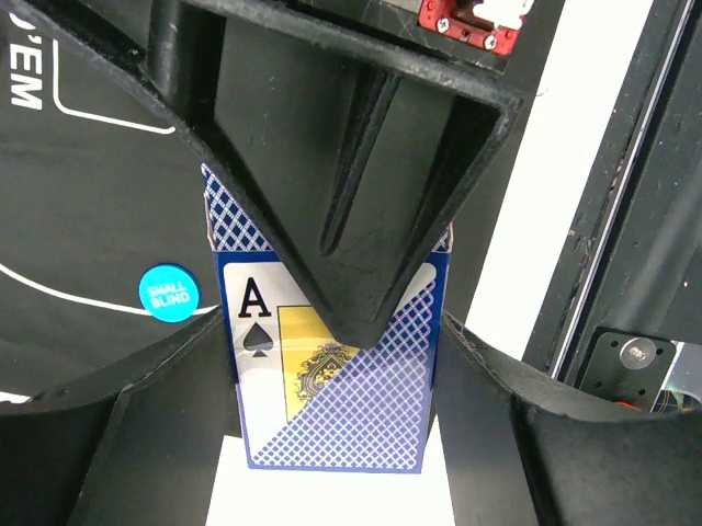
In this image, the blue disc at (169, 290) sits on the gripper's left.
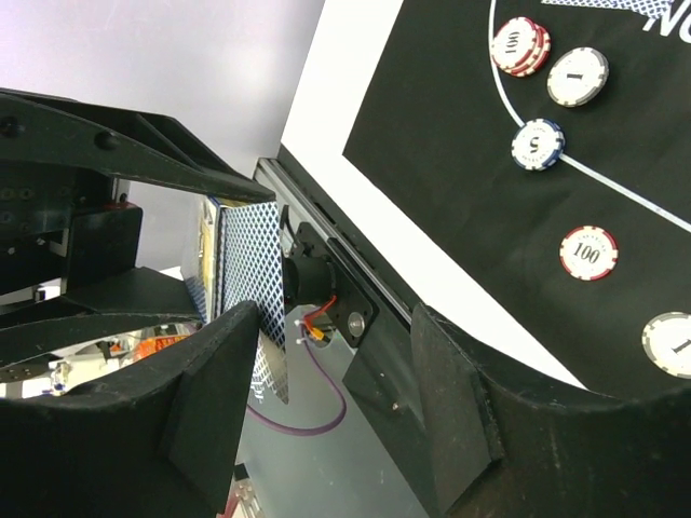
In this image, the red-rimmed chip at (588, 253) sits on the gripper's right.
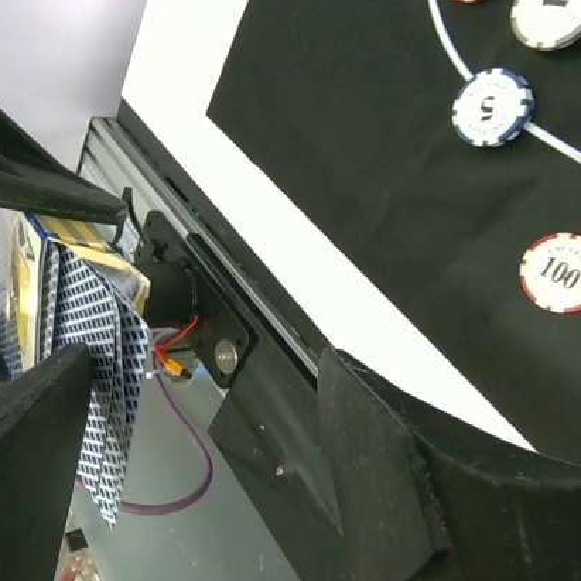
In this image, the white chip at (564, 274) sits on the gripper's right.
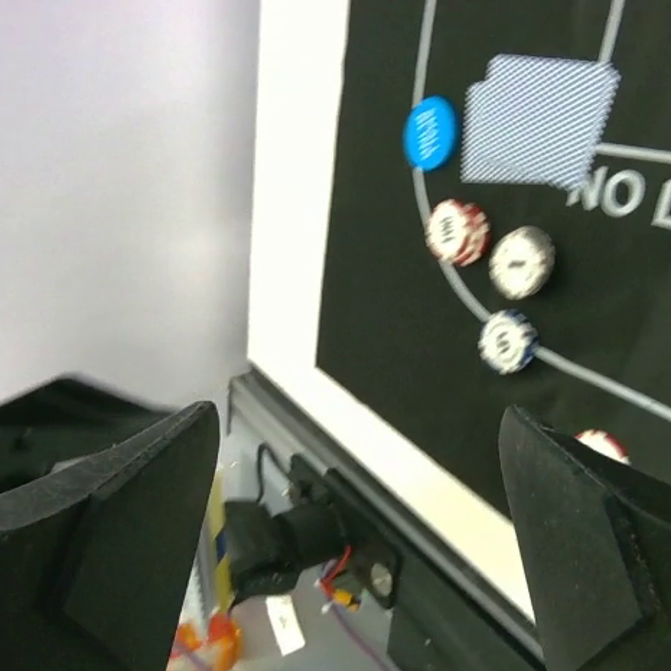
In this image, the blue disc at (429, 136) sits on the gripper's right.
